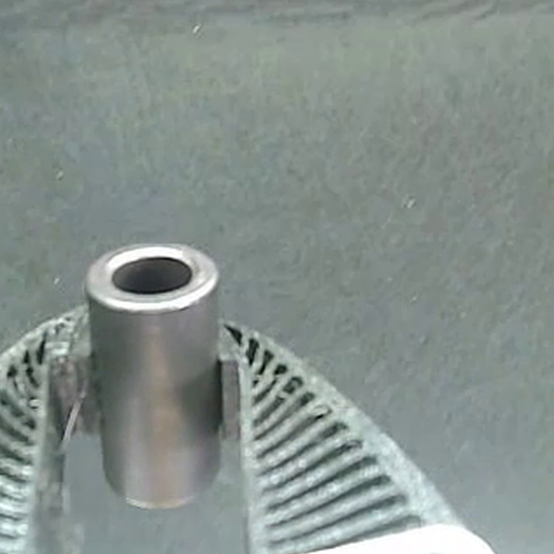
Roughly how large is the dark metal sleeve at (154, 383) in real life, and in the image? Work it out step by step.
Actual size ≈ 4.1 cm
Edge pixels: (154, 246), (154, 507)
Size in the image = 507 − 246 = 261 px
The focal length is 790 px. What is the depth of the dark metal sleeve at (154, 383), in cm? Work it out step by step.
Depth = focal length × actual size ÷ size in the image = 790 × 4.1 ÷ 261 = 12.4 cm
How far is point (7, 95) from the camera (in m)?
0.24
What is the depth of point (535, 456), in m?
0.28
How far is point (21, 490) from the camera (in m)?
0.09
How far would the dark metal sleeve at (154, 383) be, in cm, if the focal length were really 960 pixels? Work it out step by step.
Depth = focal length × actual size ÷ size in the image = 960 × 4.1 ÷ 261 = 15.1 cm
